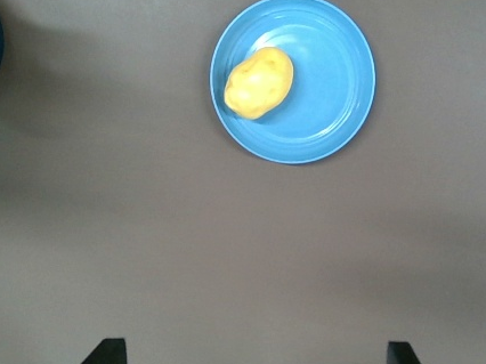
- finger alignment to the blue plate at x=320, y=130: 5.3 cm right / 8.8 cm up
- the potato at x=260, y=84 distance along gripper axis: 35.7 cm
- TCP lateral offset to the potato at x=260, y=84: 2.0 cm left
- forward fingertip travel left to the blue plate at x=320, y=130: 40.5 cm
